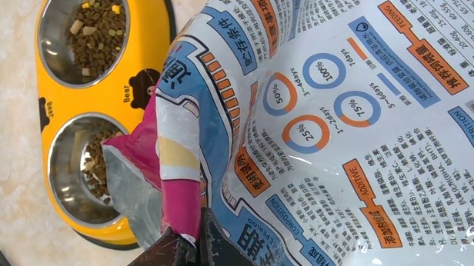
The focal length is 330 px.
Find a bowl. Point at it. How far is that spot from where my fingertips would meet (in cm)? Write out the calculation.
Where the fingertips would meet: at (196, 212), depth ≈ 14.9 cm
Bowl: at (84, 207), depth ≈ 43.1 cm
Forward = object depth - fingertip depth = 43.1 - 14.9 = 28.2 cm
Right of the fingertips ≈ -15.4 cm
Down from the fingertips ≈ 3.2 cm
Distance = sqrt(forward^2 + right^2 + down^2) = sqrt(28.2^2 + (-15.4)^2 + 3.2^2) = 32.3 cm
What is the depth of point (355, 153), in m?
0.219
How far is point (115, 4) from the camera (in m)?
0.415
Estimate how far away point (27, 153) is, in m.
0.498
